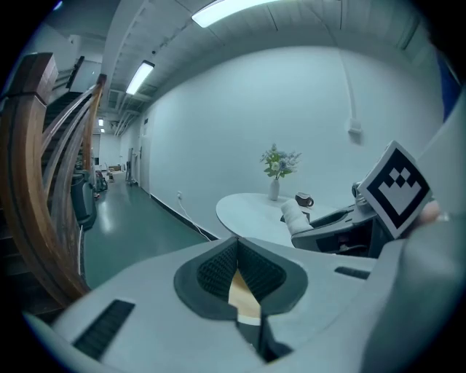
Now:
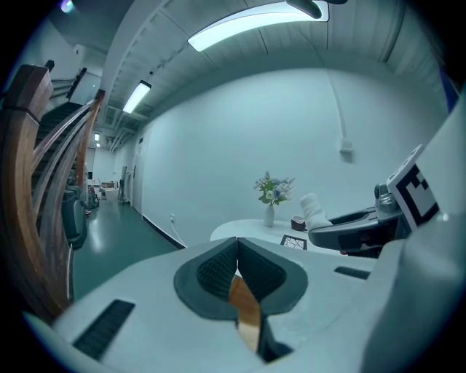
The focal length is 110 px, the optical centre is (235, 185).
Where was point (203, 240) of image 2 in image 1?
[209, 212]
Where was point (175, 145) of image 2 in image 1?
[181, 123]
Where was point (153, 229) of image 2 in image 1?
[161, 207]
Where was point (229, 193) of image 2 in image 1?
[235, 168]
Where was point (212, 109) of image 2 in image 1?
[219, 85]
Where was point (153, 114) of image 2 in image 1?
[158, 94]
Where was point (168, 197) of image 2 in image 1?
[175, 175]
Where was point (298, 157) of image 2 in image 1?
[306, 134]
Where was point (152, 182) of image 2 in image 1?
[159, 161]
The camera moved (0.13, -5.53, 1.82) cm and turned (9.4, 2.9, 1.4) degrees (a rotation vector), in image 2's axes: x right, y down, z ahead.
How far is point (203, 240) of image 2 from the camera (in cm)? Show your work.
Match in image 1: (209, 212)
Lens distortion: too large to triangulate
Depth ≈ 106.2 cm
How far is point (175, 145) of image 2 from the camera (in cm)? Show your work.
Match in image 1: (181, 123)
Lens distortion: too large to triangulate
Depth ≈ 135.5 cm
